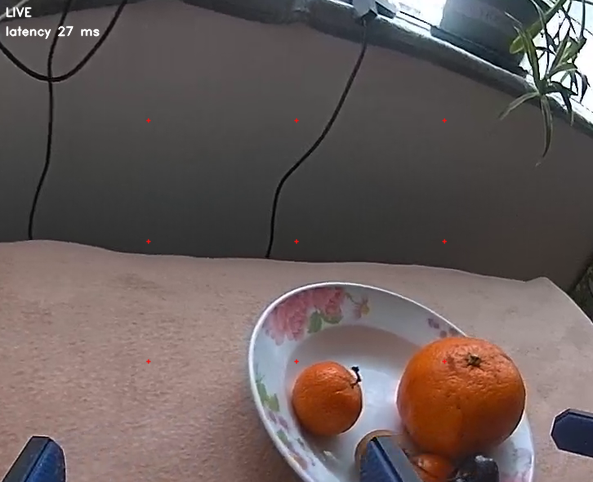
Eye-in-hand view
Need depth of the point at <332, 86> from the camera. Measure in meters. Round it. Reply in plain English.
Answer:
That's 0.47 metres.
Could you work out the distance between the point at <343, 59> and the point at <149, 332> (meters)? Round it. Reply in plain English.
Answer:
Around 0.32 metres, point to point.
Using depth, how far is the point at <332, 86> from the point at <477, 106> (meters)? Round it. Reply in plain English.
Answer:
Roughly 0.20 metres.
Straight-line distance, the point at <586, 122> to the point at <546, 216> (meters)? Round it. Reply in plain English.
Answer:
About 0.16 metres.
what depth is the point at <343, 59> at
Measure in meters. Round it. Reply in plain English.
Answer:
0.46 metres or so.
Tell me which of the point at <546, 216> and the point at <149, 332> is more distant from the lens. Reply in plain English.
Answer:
The farther one is the point at <546, 216>.
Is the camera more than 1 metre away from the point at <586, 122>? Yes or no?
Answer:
No
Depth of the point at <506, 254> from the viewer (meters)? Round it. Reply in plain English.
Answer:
Roughly 0.73 metres.
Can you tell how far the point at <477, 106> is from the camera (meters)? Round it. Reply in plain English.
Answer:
Estimated at 0.55 metres.
